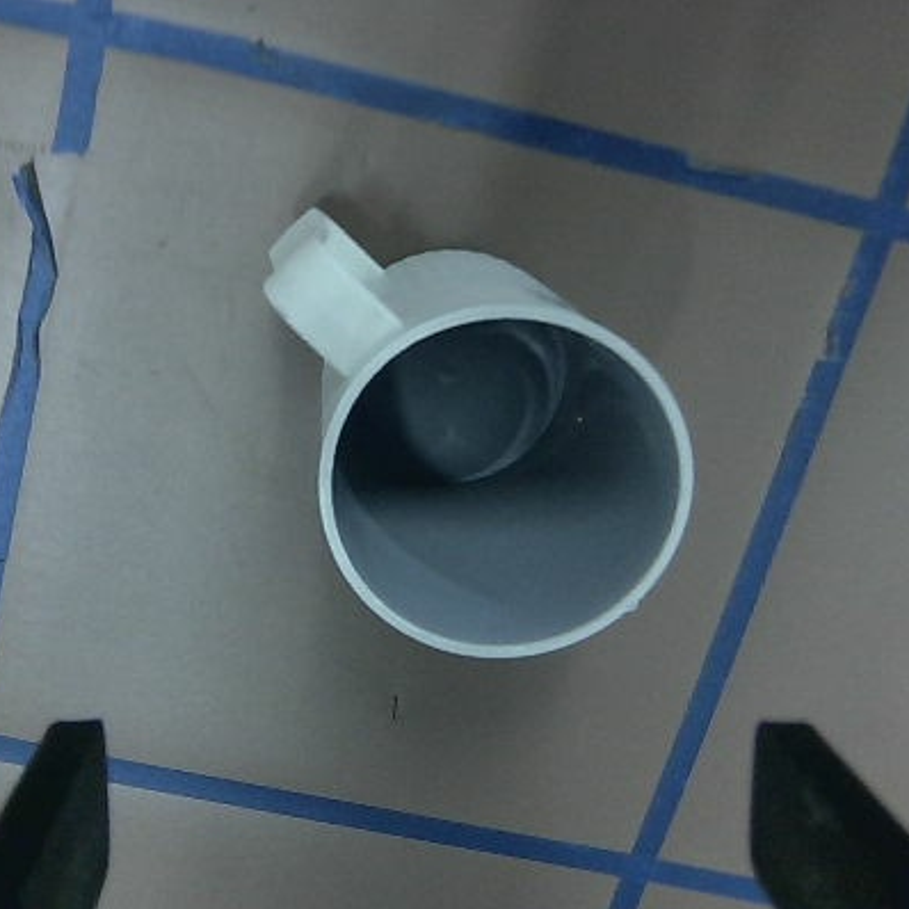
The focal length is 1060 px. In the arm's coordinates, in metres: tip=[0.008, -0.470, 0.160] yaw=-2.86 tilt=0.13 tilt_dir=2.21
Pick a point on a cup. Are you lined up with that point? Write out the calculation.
Cup: pixel (508, 455)
Where the gripper would land: (358, 426)
Gap right in the image ≈ 0.048 m
Gap up in the image ≈ -0.012 m
Image right, in the arm's axes = (cos(yaw), sin(yaw)) = (cos(-2.86), sin(-2.86)) = (-0.961, -0.278)
Image up, in the arm's axes = (-sin(yaw), cos(yaw)) = (0.278, -0.961)
Move = gap right × image right + gap up × image up = 0.048 × (-0.961, -0.278) + (-0.012) × (0.278, -0.961) = (-0.049, -0.002) m
Target = tip + move = (0.008, -0.470) + (-0.049, -0.002) = (-0.041, -0.472) m
Distance to move = √((-0.049)² + (-0.002)²) = 0.049 m
Lined up (within 0.02 m)? 0.049 ≥ 0.02, so no
